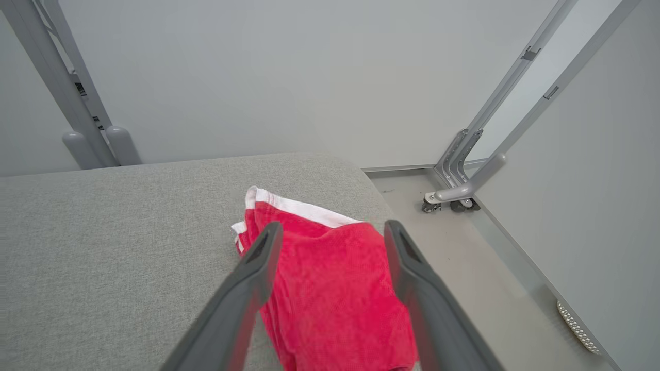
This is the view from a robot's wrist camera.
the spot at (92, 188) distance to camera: 25.7 centimeters
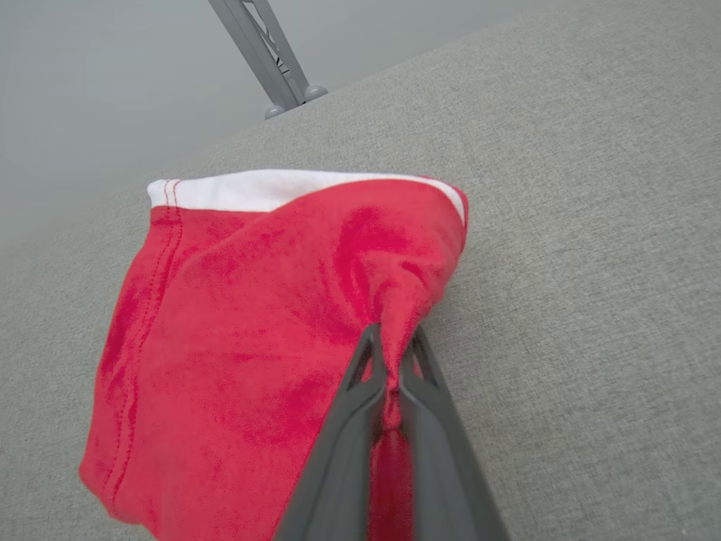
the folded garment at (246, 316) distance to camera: 13.5 centimeters
